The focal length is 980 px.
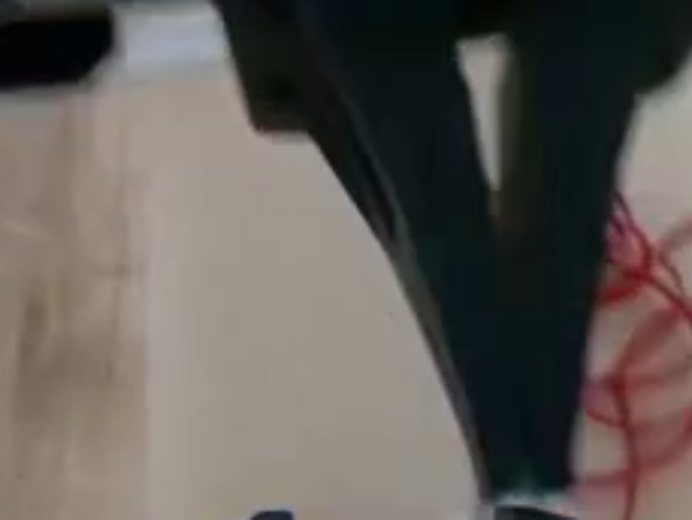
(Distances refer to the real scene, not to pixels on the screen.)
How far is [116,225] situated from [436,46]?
21.7cm

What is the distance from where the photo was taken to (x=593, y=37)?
0.127m

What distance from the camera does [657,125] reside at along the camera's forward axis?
30.7 centimetres

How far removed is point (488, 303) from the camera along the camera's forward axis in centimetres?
12.3

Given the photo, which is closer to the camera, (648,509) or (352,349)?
(648,509)

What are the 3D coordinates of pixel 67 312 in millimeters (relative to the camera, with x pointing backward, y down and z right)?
(-308, 17, -89)

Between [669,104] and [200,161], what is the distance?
14.9cm

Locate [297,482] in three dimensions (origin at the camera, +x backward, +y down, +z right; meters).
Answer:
(-0.265, 0.061, -0.013)

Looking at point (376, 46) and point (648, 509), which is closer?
point (376, 46)

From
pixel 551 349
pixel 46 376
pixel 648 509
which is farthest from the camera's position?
pixel 46 376

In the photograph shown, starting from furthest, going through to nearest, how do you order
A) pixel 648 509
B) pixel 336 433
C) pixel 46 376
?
pixel 46 376
pixel 336 433
pixel 648 509

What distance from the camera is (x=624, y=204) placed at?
29.3 cm

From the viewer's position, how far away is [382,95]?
125 mm

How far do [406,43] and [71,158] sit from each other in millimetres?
240

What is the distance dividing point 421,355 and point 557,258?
0.158 metres

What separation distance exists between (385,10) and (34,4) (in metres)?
0.058

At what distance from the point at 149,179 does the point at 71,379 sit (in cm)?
7.5

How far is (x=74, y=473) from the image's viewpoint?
278 mm

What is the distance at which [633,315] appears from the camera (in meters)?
0.275

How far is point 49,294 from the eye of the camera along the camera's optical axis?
313mm

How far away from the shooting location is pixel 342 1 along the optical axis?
123 millimetres

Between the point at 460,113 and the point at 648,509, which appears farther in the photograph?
the point at 648,509

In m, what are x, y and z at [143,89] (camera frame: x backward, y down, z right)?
(-0.353, -0.060, -0.072)
